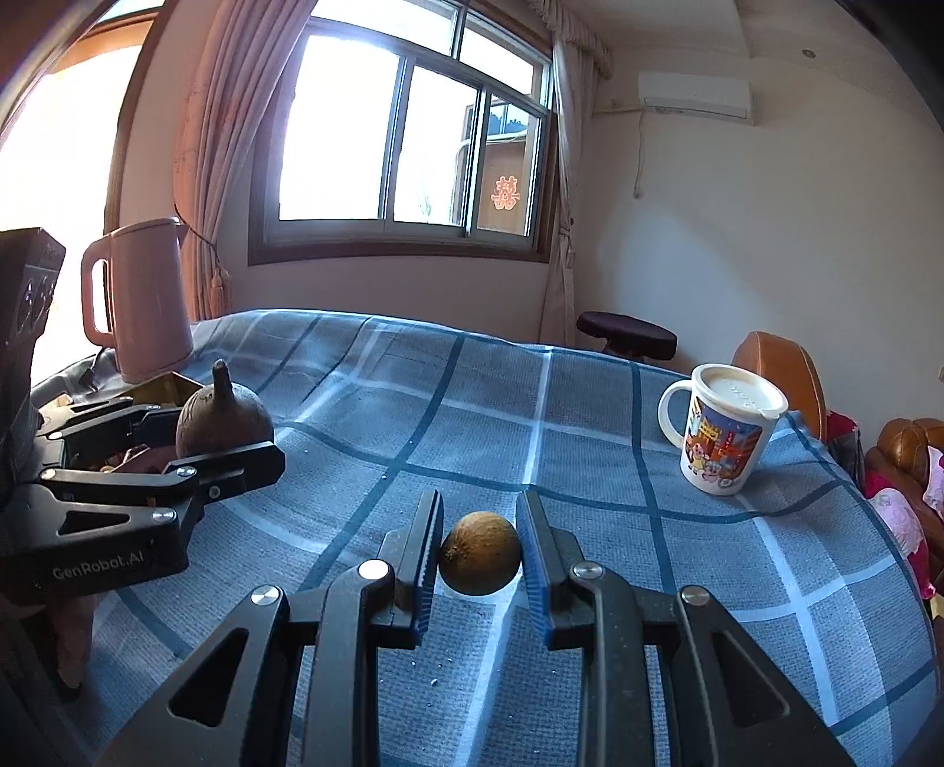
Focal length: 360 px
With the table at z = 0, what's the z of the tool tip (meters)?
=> 0.08
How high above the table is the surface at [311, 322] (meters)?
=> 0.05
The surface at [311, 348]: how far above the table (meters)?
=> 0.03
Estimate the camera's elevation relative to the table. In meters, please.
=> 0.17
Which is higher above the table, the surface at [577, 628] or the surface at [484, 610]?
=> surface at [577, 628]
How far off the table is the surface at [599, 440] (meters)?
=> 0.00
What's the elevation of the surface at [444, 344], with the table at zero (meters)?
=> 0.05
